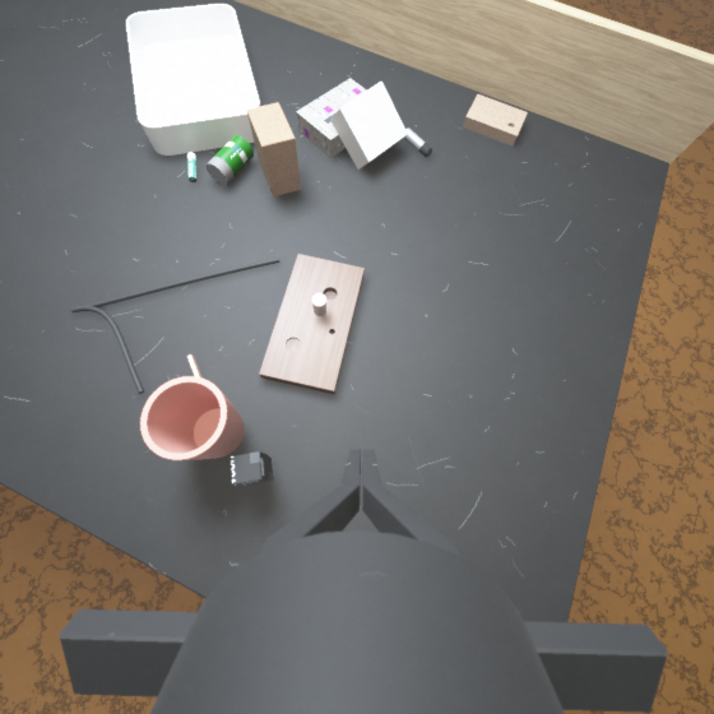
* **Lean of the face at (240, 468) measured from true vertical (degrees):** 90
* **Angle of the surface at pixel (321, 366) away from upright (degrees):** 90
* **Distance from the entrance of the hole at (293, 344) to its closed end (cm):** 0.4
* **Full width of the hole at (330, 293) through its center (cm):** 1.8
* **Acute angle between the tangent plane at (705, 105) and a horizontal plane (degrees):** 90
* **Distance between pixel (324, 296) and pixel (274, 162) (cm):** 19.1
